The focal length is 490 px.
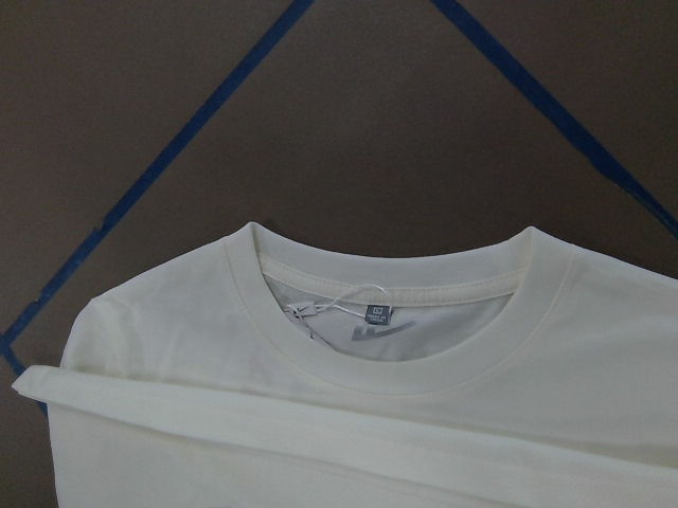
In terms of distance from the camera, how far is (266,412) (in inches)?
12.20

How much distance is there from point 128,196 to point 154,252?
0.142 ft

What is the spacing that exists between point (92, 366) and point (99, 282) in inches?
2.38

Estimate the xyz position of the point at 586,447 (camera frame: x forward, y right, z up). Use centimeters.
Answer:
(26.3, 13.2, -10.5)

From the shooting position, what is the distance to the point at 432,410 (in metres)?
0.283

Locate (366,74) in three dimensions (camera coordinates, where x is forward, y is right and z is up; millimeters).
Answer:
(288, 15, 105)

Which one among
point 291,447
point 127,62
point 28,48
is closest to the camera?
point 291,447

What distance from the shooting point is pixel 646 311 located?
0.253 meters

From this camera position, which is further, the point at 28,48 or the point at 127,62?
the point at 28,48

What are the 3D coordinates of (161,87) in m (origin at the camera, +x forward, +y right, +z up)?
(0.326, -0.119, 0.110)

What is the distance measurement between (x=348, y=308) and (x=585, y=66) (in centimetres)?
18.5

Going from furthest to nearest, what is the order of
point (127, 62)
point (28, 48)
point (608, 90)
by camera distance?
point (28, 48)
point (127, 62)
point (608, 90)

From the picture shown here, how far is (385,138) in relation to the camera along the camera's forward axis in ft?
0.939

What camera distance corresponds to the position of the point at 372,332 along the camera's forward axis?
292 millimetres

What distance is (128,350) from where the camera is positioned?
33.8 cm

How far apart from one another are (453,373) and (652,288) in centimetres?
11.2

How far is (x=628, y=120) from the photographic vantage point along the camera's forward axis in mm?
252

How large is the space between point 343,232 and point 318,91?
0.087 m

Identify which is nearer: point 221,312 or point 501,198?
point 501,198

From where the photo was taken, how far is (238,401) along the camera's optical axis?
12.38 inches

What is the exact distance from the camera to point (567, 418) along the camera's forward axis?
26.5cm

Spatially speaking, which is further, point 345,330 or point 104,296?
point 104,296

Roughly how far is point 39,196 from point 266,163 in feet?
0.593
